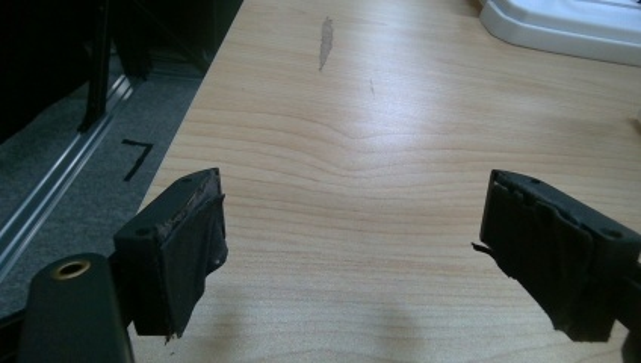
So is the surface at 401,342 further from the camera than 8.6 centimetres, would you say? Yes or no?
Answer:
yes
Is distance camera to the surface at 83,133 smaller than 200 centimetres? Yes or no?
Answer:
yes
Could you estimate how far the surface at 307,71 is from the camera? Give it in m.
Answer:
0.217 metres
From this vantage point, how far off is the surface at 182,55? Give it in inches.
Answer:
48.2 inches
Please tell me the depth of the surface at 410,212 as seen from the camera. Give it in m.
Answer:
0.149 metres
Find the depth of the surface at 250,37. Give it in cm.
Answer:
23.9 centimetres
